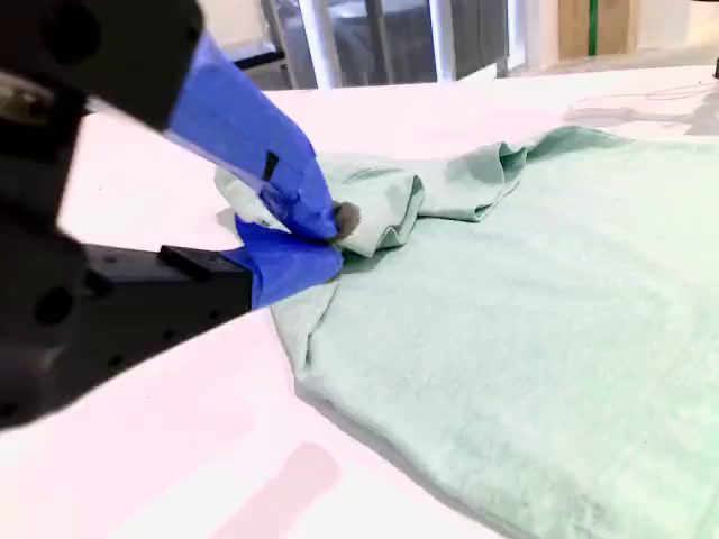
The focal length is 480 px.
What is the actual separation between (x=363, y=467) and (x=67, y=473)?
0.095 meters

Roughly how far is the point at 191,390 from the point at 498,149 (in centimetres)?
19.6

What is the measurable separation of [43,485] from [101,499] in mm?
23

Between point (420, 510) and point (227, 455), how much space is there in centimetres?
6.4

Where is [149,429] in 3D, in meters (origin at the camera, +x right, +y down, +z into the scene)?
(-0.081, 0.064, 0.170)

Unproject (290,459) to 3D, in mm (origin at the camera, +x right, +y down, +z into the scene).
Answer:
(-29, 67, 149)

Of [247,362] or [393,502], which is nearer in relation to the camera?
[393,502]

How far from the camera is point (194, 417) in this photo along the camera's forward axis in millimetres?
172

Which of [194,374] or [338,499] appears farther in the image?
[194,374]

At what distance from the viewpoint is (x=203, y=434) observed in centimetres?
16.4

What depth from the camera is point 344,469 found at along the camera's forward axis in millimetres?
142

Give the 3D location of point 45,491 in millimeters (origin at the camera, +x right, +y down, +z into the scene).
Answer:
(-104, 78, 152)

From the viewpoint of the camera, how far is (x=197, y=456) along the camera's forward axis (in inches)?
6.13

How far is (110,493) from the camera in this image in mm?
148

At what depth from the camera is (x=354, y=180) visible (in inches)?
11.07

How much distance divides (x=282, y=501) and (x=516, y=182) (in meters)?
0.196

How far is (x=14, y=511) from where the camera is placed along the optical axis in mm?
147

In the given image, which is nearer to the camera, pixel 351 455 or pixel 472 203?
pixel 351 455

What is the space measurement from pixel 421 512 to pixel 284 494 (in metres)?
0.039

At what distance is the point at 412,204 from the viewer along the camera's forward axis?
0.800ft

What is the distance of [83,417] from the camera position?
0.594 ft
